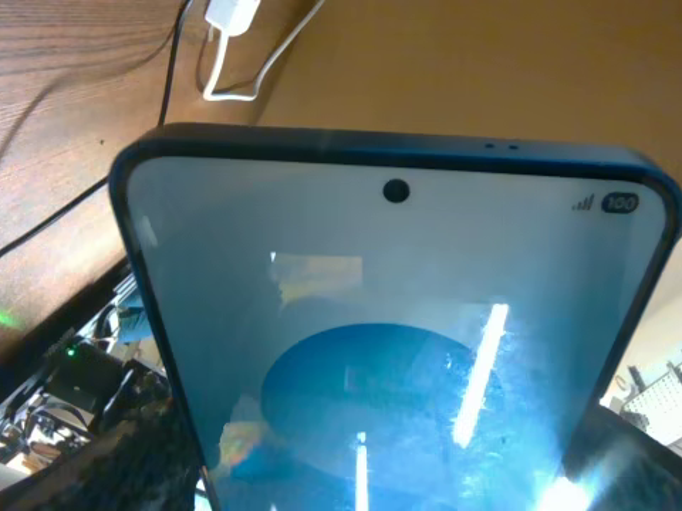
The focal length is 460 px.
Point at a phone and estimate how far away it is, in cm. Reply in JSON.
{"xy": [397, 278], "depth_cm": 7.3}
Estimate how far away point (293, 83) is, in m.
0.840
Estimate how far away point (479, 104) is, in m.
0.792
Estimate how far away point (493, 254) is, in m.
0.071
